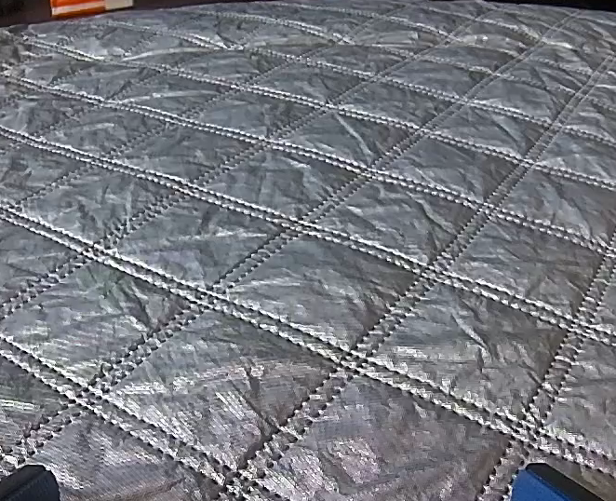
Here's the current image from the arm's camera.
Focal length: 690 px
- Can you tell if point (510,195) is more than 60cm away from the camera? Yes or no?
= no
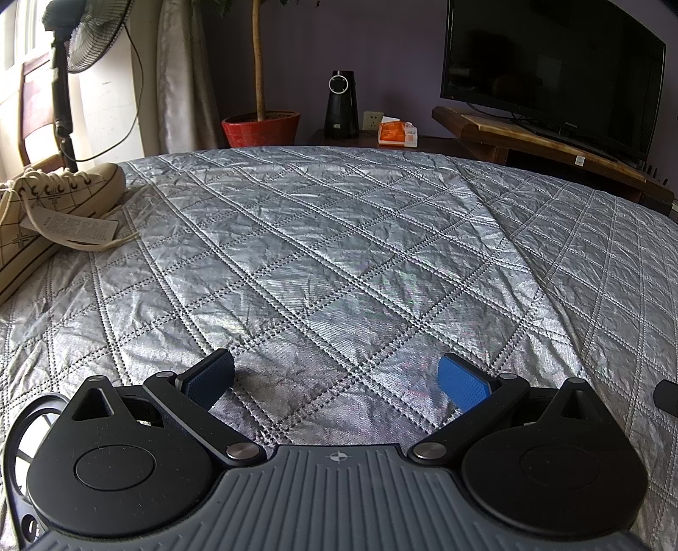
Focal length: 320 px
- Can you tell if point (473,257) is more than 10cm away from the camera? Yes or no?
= yes
